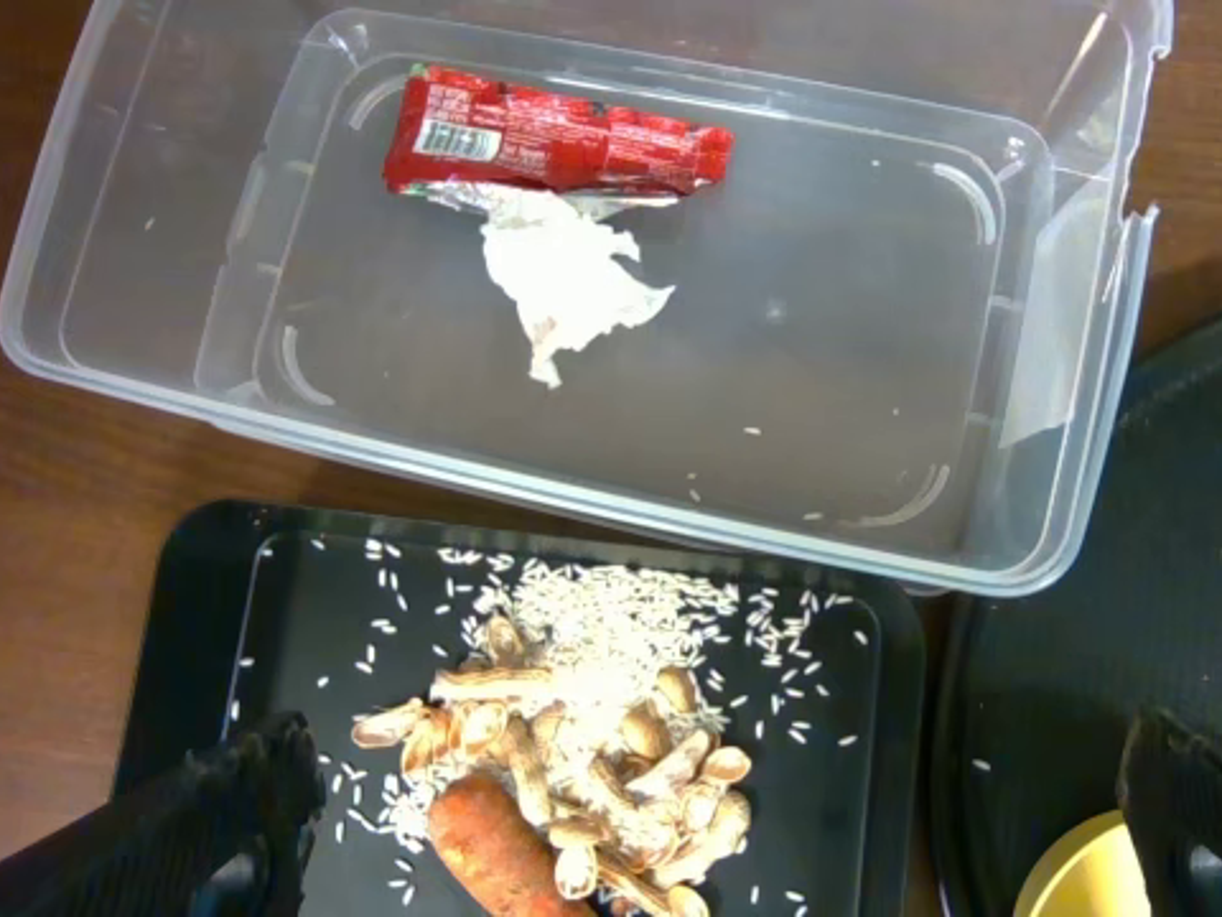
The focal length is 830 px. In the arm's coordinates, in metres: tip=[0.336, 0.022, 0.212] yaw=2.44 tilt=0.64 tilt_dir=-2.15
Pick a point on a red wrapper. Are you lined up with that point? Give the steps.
Red wrapper: at (484, 131)
Where the gripper would land if lowered straight down: (774, 654)
Error right in the picture ≈ -0.119 m
Error up in the picture ≈ 0.209 m
Picture right, in the arm's axes = (cos(yaw), sin(yaw)) = (cos(2.44), sin(2.44)) = (-0.764, 0.645)
Picture up, in the arm's axes = (-sin(yaw), cos(yaw)) = (-0.645, -0.764)
Move = error right · picture right + error up · picture up = -0.119 · (-0.764, 0.645) + 0.209 · (-0.645, -0.764) = (-0.044, -0.236) m
New position = tip + move = (0.336, 0.022) + (-0.044, -0.236) = (0.292, -0.214) m
Length of the move = √((-0.044)² + (-0.236)²) = 0.240 m
Lined up (within 0.02 m)? 0.240 ≥ 0.02, so no
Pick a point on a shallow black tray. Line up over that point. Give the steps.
Shallow black tray: at (276, 599)
Where the gripper would land if lowered straight down: (774, 654)
Error right in the picture ≈ -0.199 m
Error up in the picture ≈ 0.017 m
Picture right, in the arm's axes = (cos(yaw), sin(yaw)) = (cos(2.44), sin(2.44)) = (-0.764, 0.645)
Picture up, in the arm's axes = (-sin(yaw), cos(yaw)) = (-0.645, -0.764)
Move = error right · picture right + error up · picture up = -0.199 · (-0.764, 0.645) + 0.017 · (-0.645, -0.764) = (0.141, -0.141) m
New position = tip + move = (0.336, 0.022) + (0.141, -0.141) = (0.477, -0.119) m
Length of the move = √(0.141² + (-0.141)²) = 0.199 m
Already lined up (within 0.02 m)? 0.199 ≥ 0.02, so no
